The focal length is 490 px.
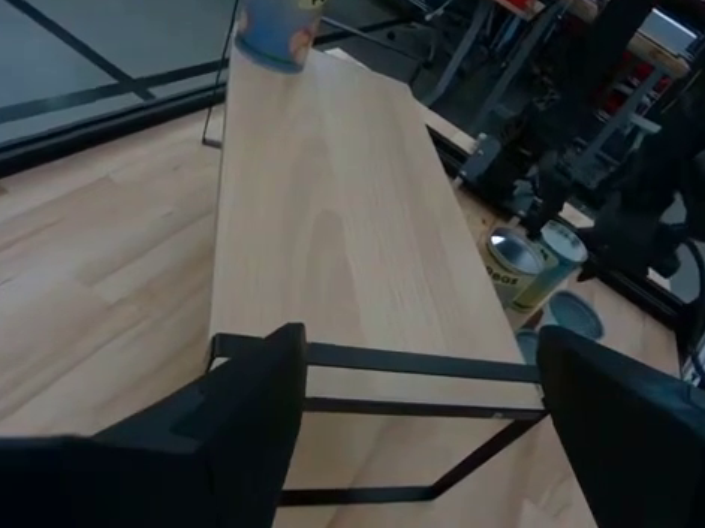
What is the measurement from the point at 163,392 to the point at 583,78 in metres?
0.60

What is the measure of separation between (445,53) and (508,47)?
0.46 meters

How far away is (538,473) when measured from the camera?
0.43 m

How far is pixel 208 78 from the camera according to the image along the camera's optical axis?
2.27 meters

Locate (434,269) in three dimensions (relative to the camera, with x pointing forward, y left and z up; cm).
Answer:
(33.6, -5.8, -0.4)

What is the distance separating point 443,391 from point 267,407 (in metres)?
0.17

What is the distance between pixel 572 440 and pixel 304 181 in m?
0.28

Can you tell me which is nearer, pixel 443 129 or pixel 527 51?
pixel 443 129

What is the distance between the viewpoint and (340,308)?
27.6 centimetres

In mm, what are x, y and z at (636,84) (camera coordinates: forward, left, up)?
(2688, -1651, 1044)

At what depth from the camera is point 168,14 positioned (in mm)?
2526

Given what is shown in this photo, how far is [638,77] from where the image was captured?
8.756 feet

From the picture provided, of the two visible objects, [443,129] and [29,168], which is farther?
[443,129]

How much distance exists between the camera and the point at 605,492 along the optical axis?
78mm

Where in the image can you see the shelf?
(339, 187)

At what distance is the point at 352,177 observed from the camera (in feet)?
1.23

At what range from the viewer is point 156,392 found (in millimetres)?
355

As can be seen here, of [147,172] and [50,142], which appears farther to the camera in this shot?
[147,172]
